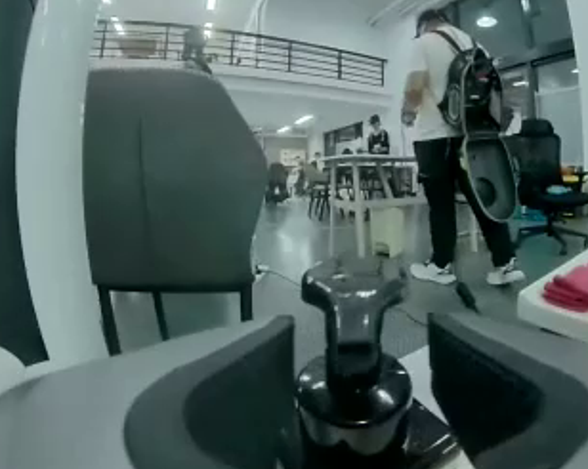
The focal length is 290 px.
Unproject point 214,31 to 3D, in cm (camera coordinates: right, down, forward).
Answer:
(-172.0, -380.4, 477.9)

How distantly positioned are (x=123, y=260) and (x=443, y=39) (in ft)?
5.137

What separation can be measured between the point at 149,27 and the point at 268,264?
17.207 ft

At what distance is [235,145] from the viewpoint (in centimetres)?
53.7

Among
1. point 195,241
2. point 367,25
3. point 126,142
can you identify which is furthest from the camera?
point 367,25

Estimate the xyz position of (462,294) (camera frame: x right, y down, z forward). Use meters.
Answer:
(0.820, 0.331, 1.284)

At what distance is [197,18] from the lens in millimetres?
4853

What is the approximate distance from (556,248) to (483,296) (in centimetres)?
123.2

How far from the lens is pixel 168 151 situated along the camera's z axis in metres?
0.497

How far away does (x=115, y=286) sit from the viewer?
1.936ft

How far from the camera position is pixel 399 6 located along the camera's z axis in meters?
4.729

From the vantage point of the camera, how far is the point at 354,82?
5.627 meters

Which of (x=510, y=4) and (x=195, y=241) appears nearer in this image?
(x=195, y=241)

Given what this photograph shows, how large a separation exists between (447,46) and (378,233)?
54.55 inches

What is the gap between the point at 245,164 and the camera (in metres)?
0.564

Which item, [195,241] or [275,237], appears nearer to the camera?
[195,241]

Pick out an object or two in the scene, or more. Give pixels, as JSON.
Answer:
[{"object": "soap dispenser", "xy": [352, 439]}]

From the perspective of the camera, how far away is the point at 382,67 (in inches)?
233.12
